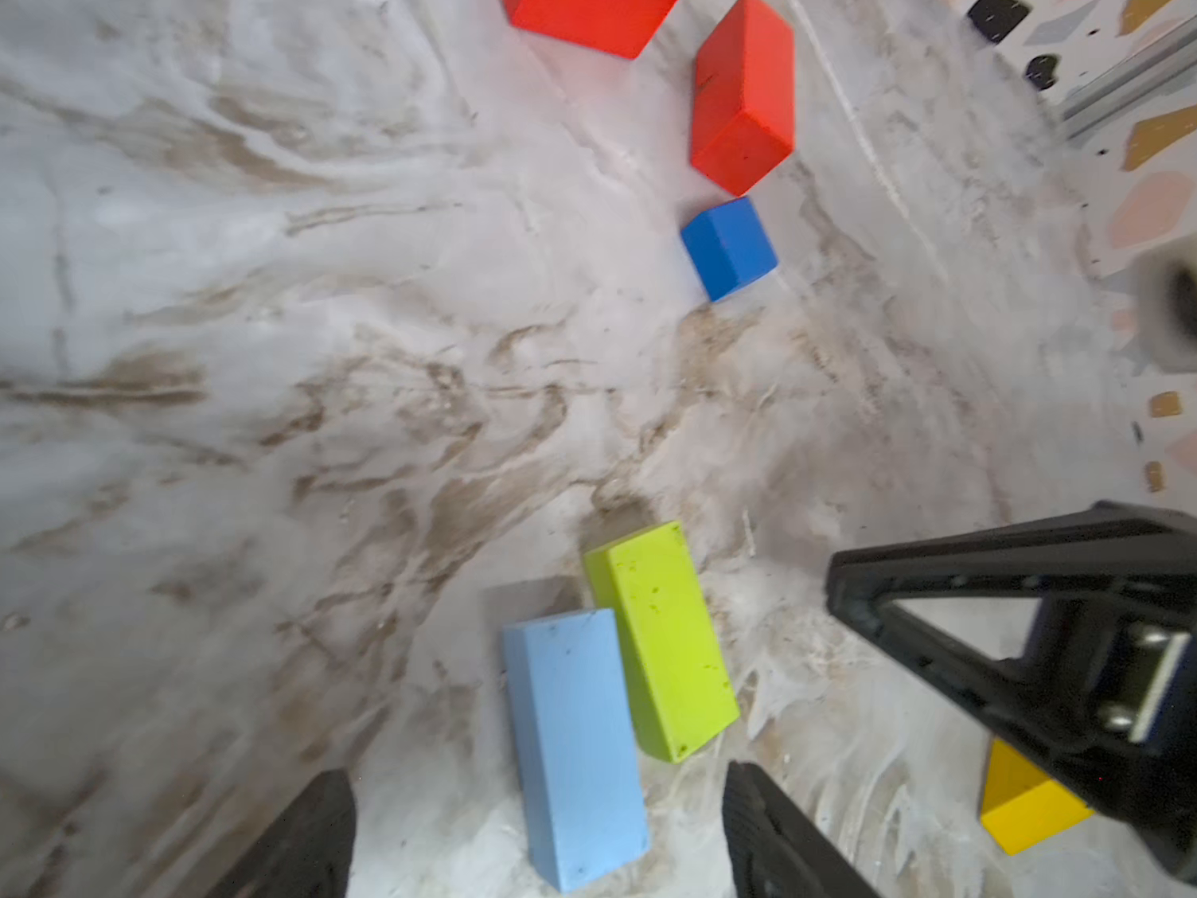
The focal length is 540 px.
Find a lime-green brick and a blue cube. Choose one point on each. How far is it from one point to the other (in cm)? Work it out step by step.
Lime-green brick: pixel (641, 573), depth ≈ 15.8 cm
Blue cube: pixel (725, 238), depth ≈ 20.5 cm
Difference in the image plane ≈ 12.0 cm
Depth difference = 20.5 - 15.8 = 4.7 cm
Straight-line distance = √(difference in the image plane² + depth difference²) = √(12.0² + 4.7²) = 12.9 cm
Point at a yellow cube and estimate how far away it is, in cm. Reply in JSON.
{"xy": [1027, 808], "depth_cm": 24.1}
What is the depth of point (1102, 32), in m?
0.474
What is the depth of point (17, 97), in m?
0.118
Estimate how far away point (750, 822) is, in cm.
8.1
